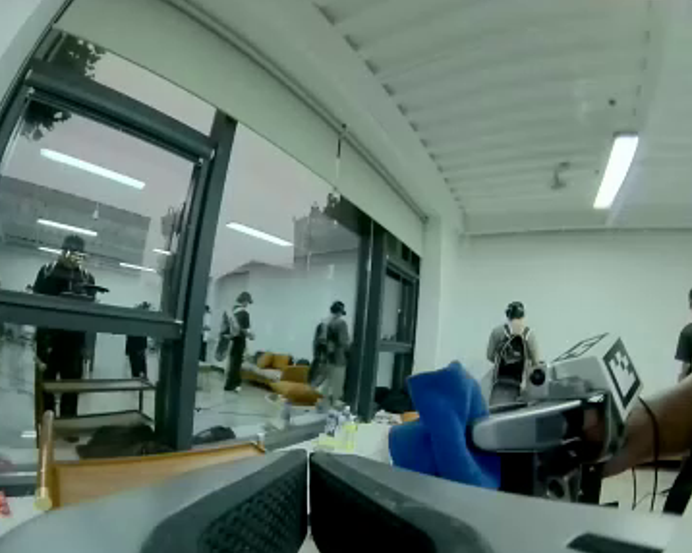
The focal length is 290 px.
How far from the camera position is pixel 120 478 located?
497 mm

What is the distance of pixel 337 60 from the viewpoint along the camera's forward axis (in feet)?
5.452

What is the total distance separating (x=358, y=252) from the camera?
263.8 cm

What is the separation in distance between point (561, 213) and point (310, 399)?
12.020 ft

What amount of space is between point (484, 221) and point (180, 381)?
12.793 feet

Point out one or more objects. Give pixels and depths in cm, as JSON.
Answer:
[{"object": "cloth", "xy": [449, 428], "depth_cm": 18.7}]

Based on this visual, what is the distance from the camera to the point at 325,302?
2218 mm

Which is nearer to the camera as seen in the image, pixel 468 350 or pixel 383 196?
pixel 383 196

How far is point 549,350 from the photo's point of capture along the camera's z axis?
3060 millimetres

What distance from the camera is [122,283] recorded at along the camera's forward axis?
939mm

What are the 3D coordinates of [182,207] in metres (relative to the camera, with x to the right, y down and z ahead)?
(-0.727, -0.329, 1.187)

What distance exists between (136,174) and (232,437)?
147.4 centimetres

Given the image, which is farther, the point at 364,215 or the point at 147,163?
the point at 364,215

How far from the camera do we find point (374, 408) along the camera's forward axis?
2.369 metres

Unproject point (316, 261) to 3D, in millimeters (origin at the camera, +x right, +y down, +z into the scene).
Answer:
(-215, -108, 2110)

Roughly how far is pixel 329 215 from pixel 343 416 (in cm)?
145.4

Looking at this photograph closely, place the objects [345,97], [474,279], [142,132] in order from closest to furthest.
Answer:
1. [142,132]
2. [345,97]
3. [474,279]

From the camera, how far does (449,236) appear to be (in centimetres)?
357.1
